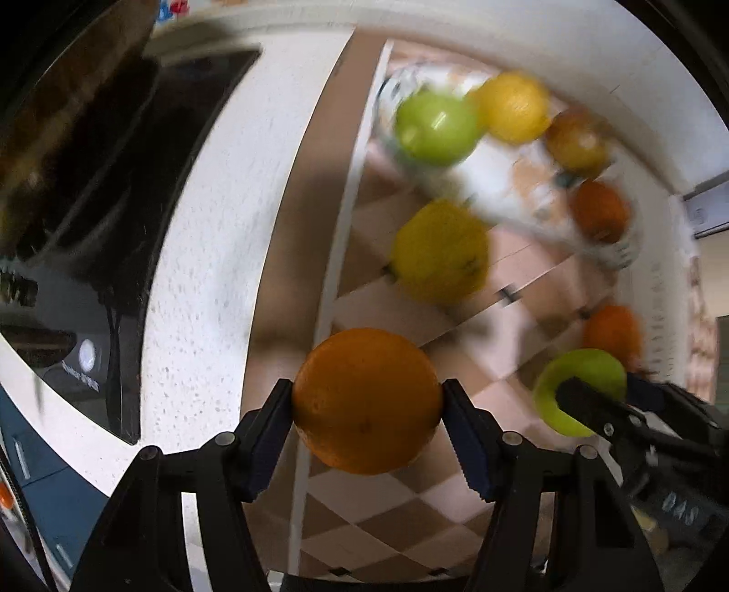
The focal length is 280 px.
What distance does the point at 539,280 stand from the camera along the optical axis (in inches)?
7.08

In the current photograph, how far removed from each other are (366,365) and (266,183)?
149 millimetres

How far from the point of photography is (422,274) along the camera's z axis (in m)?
0.12

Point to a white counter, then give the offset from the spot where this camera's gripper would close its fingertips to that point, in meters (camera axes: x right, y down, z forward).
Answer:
[214,237], offset (-0.104, -0.084, 0.036)

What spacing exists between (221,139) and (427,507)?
0.32 m

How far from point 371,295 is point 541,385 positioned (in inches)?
4.47

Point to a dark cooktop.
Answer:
(114, 219)

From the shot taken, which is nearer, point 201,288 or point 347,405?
point 347,405

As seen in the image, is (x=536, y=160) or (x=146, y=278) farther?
(x=536, y=160)

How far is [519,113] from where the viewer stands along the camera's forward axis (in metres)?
0.14

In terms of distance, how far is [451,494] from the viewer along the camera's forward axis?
162mm

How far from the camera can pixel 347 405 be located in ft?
0.30

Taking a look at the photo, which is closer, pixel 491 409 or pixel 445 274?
pixel 445 274

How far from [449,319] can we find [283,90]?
23.5cm

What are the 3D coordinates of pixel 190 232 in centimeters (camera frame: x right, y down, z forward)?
(-12.6, -5.5, 16.6)

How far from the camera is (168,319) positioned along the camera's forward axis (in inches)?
6.29

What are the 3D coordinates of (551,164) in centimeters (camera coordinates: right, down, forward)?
(16.3, -12.8, 18.1)

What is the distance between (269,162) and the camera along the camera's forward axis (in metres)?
0.17

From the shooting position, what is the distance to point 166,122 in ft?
0.55
